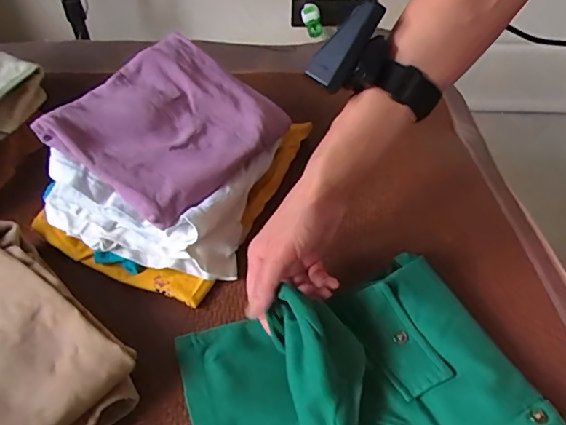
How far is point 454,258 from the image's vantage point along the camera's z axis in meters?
0.46

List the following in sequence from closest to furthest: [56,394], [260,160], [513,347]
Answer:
1. [56,394]
2. [513,347]
3. [260,160]

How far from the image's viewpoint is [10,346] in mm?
336

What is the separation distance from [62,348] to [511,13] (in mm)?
423

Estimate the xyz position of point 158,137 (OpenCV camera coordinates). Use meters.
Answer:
(-0.114, -0.069, 0.412)

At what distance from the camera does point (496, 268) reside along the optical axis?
458 mm

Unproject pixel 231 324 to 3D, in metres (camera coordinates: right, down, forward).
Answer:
(-0.045, 0.100, 0.401)

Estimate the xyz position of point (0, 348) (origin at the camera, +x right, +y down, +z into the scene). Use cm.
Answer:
(-20.8, 10.0, 33.4)

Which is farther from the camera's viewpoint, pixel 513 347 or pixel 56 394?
pixel 513 347

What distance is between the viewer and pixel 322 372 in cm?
32.6

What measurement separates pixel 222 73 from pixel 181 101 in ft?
0.23

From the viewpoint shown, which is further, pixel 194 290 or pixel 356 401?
pixel 194 290

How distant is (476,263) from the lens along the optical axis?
459mm

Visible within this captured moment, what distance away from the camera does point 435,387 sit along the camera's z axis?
0.35m

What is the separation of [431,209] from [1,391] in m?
0.43

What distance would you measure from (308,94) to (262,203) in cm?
28.6

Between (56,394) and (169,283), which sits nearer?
(56,394)

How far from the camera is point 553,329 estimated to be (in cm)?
42.4

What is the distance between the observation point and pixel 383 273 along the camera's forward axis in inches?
17.05

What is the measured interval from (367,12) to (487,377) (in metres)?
0.29

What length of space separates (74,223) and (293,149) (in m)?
0.26

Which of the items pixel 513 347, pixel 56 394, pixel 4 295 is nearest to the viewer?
pixel 56 394

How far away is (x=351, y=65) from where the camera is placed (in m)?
0.34
